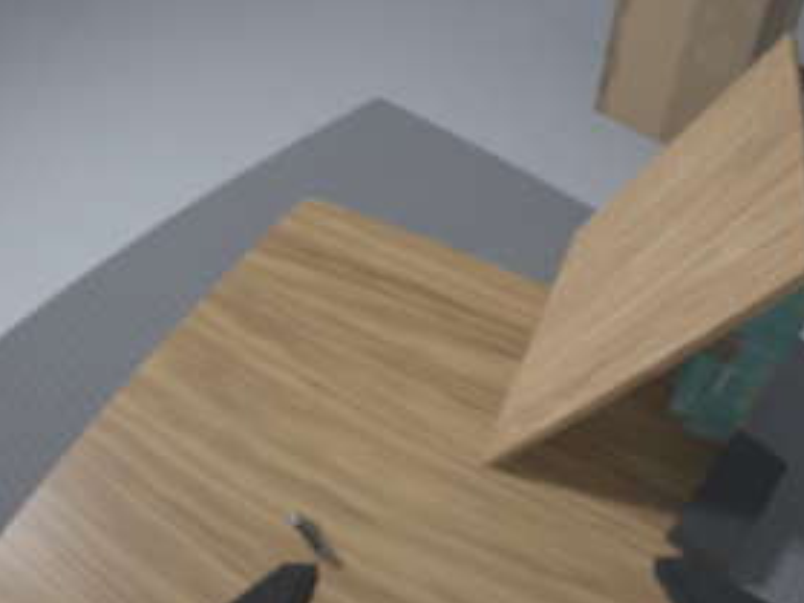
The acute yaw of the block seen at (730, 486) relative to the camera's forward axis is 46°.
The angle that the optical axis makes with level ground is 49°.
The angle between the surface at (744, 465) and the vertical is 90°.
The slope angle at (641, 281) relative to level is 65°.
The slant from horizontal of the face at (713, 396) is 90°.
